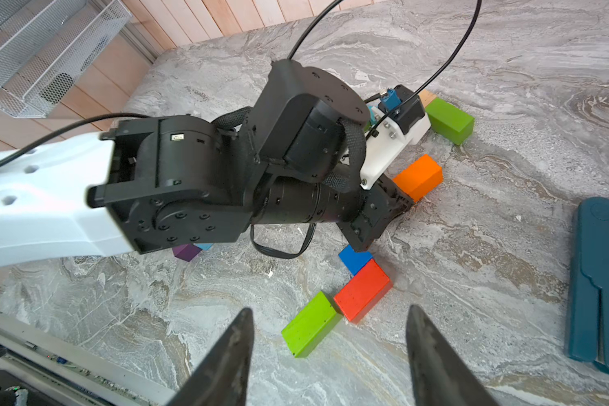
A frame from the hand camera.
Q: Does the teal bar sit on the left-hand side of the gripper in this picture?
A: no
